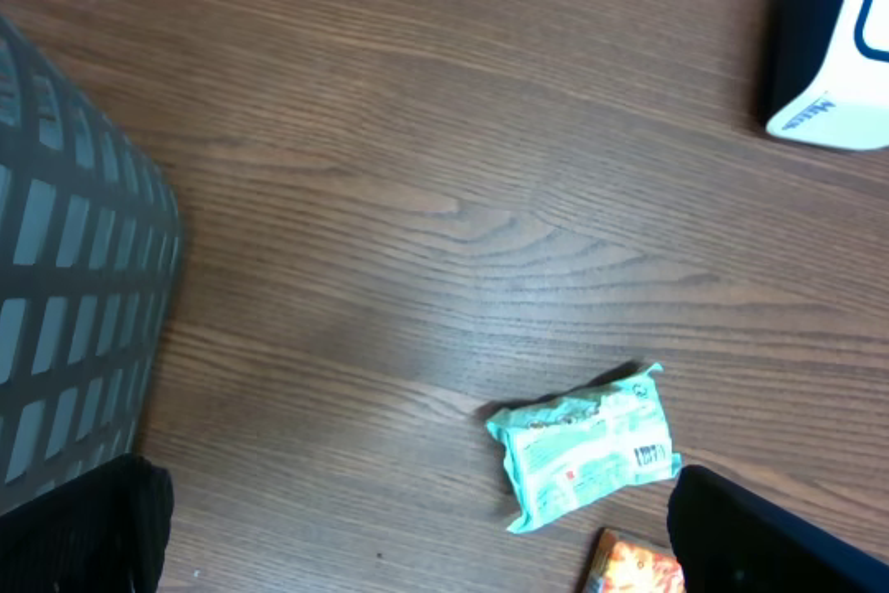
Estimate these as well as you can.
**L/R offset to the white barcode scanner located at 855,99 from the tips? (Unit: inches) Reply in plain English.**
To be in line with the white barcode scanner located at 855,99, the fingertips should slide 10.1 in right.

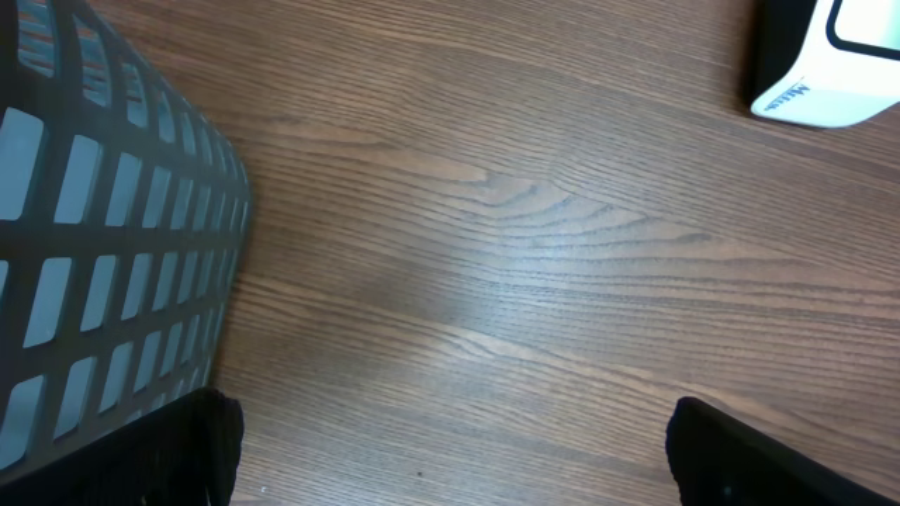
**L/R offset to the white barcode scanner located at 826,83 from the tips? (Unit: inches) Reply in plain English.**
To be in line with the white barcode scanner located at 826,83, the fingertips should slide 10.1 in right.

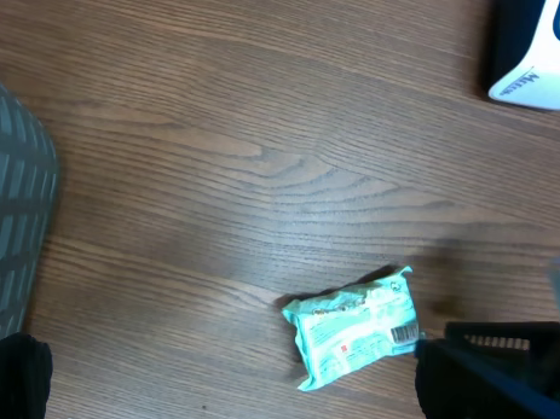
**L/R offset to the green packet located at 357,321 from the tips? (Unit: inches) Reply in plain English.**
To be in line with the green packet located at 357,321, the fingertips should slide 4.2 in right.

